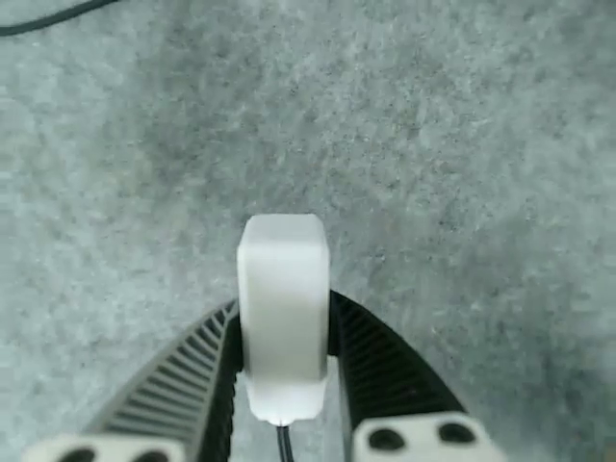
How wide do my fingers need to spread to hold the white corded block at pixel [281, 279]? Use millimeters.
23 millimeters
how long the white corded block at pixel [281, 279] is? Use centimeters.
6.1 centimeters
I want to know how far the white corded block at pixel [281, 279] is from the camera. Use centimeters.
10.9 centimeters
